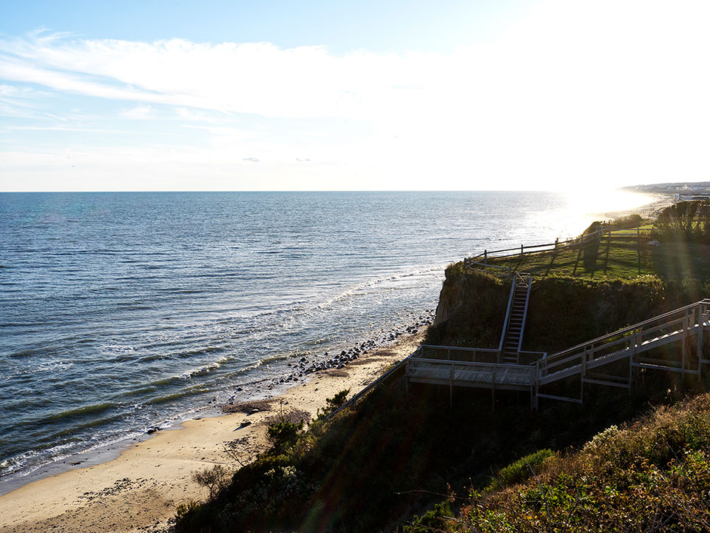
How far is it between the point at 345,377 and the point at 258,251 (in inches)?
2032

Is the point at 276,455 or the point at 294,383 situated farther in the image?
the point at 294,383

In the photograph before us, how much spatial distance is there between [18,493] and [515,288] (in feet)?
69.9

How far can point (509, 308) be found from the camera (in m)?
21.8

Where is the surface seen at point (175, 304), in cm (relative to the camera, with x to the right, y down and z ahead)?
(-1566, 334, 4553)

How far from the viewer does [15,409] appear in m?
25.8

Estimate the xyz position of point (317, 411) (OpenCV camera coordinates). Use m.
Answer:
(-1.69, 6.56, 23.62)

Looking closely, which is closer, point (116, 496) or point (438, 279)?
point (116, 496)

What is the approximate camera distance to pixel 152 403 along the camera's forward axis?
27.4m

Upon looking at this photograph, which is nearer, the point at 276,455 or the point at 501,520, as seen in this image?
the point at 501,520

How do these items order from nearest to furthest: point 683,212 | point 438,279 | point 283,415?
1. point 283,415
2. point 683,212
3. point 438,279

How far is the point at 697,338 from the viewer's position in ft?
49.4

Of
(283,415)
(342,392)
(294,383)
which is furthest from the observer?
(294,383)

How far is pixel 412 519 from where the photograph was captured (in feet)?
40.6

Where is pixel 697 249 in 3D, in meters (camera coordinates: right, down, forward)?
(18.97, -0.96, 28.81)

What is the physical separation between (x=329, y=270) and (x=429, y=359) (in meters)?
45.9

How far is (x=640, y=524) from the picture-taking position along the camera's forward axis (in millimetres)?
7396

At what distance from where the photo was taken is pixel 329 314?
146 ft

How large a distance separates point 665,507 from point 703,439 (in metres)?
2.67

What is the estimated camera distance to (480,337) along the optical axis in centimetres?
2167

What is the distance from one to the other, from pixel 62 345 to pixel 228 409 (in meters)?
15.2

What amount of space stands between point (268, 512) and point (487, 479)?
6.09 m

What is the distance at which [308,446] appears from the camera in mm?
16771
